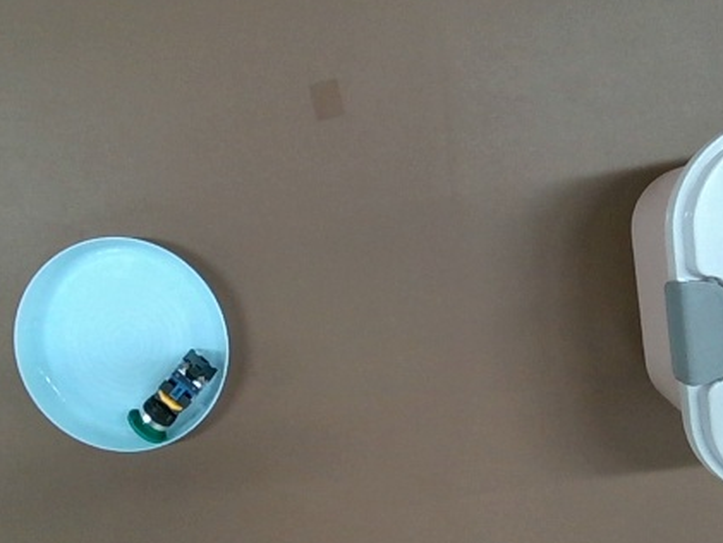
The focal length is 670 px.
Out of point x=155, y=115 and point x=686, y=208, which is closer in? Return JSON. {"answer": "point x=686, y=208"}
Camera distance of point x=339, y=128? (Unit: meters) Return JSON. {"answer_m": 0.552}
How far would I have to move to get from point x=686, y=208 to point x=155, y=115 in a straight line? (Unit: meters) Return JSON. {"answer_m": 0.403}
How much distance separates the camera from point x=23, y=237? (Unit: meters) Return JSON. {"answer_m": 0.563}
